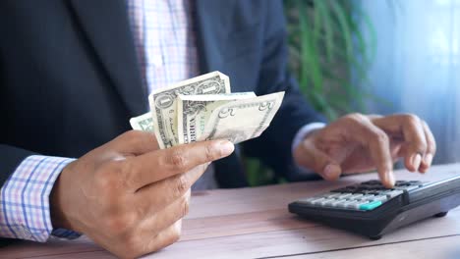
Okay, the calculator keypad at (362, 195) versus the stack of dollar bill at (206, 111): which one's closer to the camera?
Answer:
stack of dollar bill
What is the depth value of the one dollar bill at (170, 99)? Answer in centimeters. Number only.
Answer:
65.2
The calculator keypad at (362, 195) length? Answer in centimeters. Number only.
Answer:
12.7
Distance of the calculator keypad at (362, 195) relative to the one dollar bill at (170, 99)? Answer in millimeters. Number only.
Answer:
230
